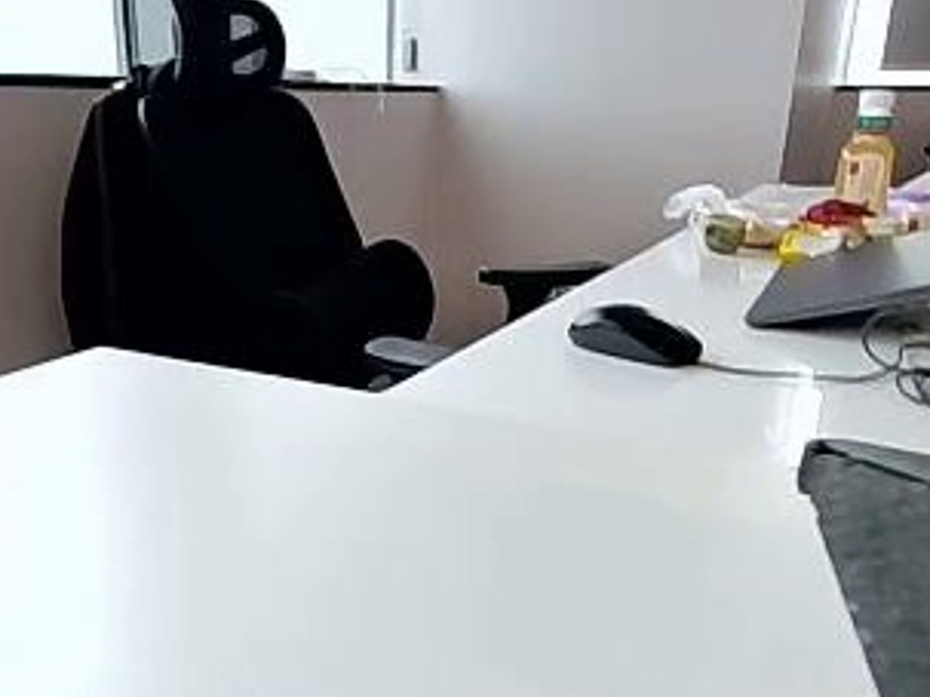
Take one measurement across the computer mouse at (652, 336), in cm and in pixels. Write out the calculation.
True size: about 9.6 cm
Endpoints: (574, 320), (700, 346)
Apparent size = sqrt((700 - 574)^2 + (346 - 320)^2) = 129 px
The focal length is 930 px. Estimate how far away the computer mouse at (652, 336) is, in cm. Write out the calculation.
Depth = focal length * true size / apparent size = 930 * 9.6 / 129 = 69.2 cm
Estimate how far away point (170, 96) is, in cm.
130.0
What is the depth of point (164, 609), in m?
0.360
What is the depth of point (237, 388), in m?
0.627
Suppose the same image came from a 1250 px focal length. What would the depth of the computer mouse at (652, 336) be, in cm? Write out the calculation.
Depth = focal length * true size / apparent size = 1250 * 9.6 / 129 = 93.0 cm
